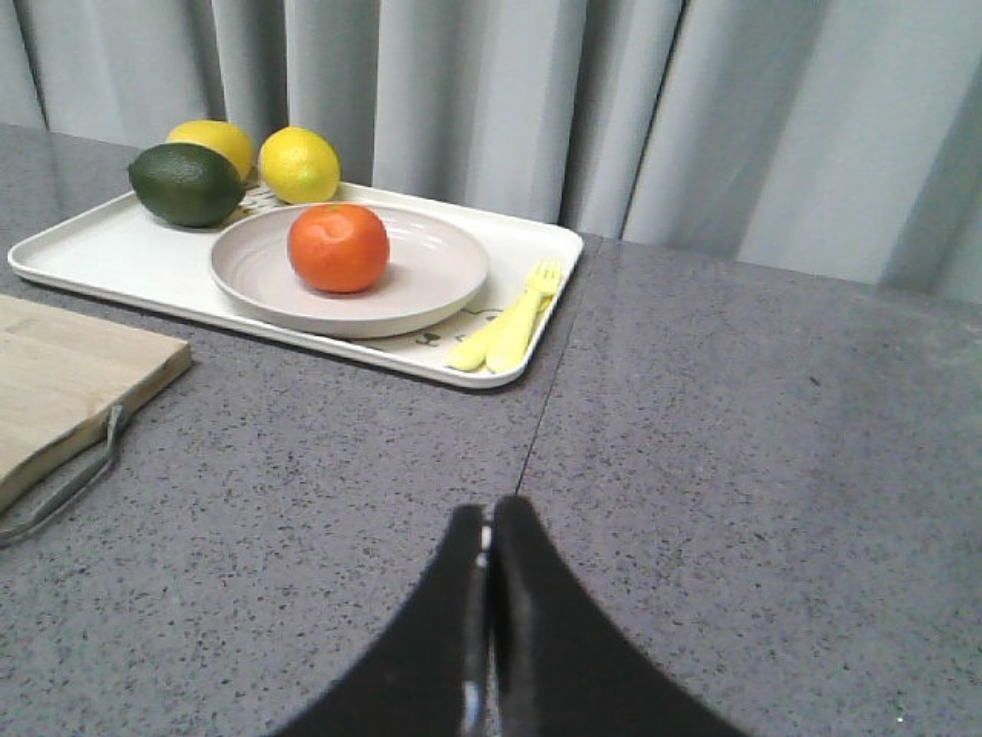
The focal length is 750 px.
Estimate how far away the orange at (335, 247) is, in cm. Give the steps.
True span: about 6.8 cm
Edges: (289, 247), (388, 247)
Apparent span = 388 - 289 = 99 px
Distance = focal length * true span / apparent span = 750 * 6.8 / 99 = 51.5 cm
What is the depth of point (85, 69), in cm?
74.3
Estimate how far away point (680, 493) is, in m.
0.389
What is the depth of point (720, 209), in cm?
66.0
